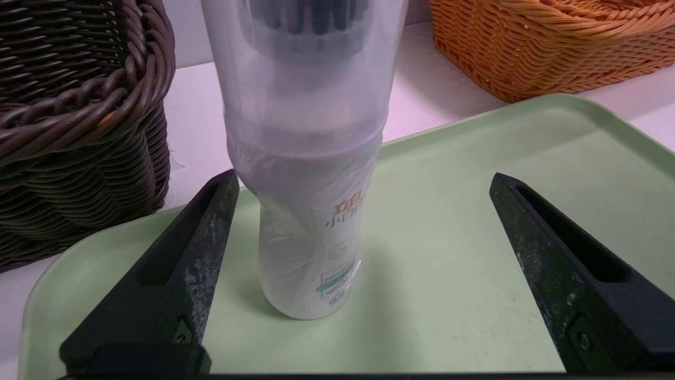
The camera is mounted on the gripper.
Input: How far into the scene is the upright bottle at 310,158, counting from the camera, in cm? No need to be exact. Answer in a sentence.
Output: Looking through the camera, the upright bottle at 310,158 is about 7 centimeters away.
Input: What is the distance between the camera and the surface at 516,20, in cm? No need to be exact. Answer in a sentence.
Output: Relative to the camera, the surface at 516,20 sits at a depth of 22 centimeters.
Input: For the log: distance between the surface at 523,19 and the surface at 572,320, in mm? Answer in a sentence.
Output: The direct distance between the surface at 523,19 and the surface at 572,320 works out to 206 millimeters.
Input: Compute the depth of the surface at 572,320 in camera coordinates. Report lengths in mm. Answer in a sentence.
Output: Along the camera's viewing axis, the surface at 572,320 is 78 millimeters out.
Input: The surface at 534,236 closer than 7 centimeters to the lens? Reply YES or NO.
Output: NO
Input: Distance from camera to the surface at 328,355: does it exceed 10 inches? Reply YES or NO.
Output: NO
